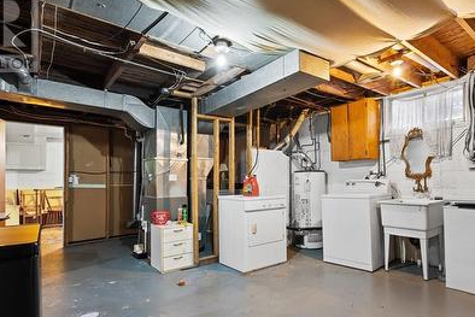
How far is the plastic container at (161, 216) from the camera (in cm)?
385.4
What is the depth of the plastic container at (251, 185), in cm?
398.2
